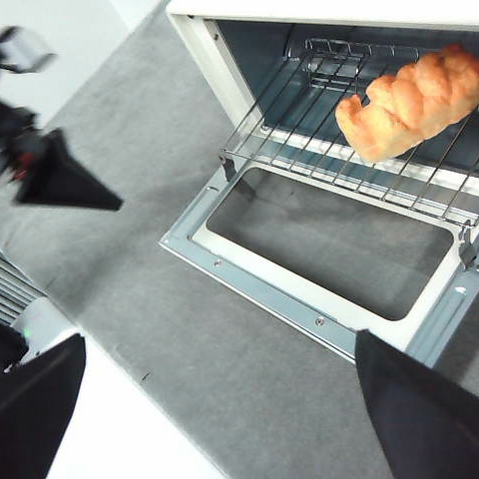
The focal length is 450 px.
**Question:** Do we move right or left to line up with the oven?
a. right
b. left
**Answer:** a. right

**Question:** Shift needed to aim at the bread, excluding any forward motion?
a. 15.1 cm to the right, 5.3 cm up
b. 15.1 cm to the left, 5.3 cm up
c. 15.1 cm to the right, 5.3 cm down
d. 15.1 cm to the left, 5.3 cm down
**Answer:** a. 15.1 cm to the right, 5.3 cm up

**Question:** Along the approach axis only, how far from the fingertips to the oven?
a. 29.3 cm
b. 17.2 cm
**Answer:** a. 29.3 cm

